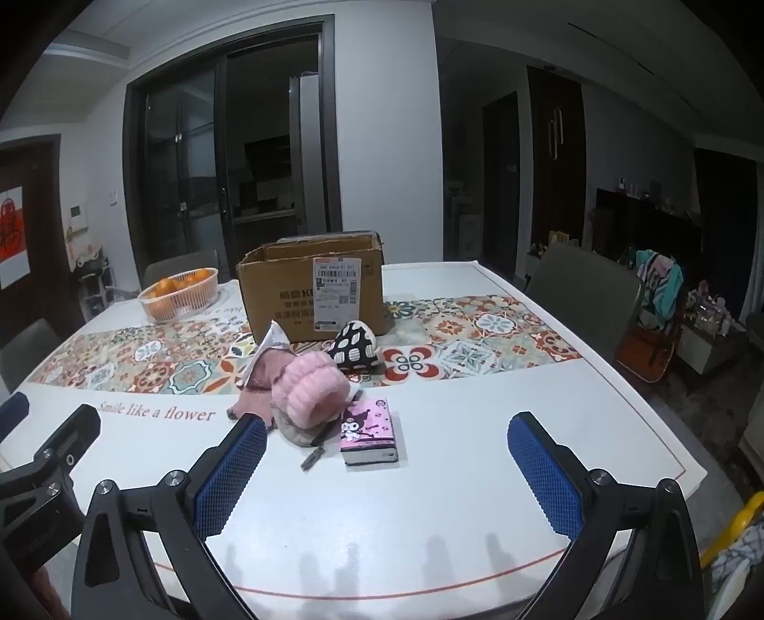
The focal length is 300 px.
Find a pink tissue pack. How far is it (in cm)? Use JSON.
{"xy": [367, 440], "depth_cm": 26.5}
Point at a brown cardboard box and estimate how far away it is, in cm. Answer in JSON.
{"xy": [277, 272], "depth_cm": 42.7}
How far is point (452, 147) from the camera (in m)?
3.18
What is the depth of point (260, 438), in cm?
9.9
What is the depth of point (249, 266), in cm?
41.7
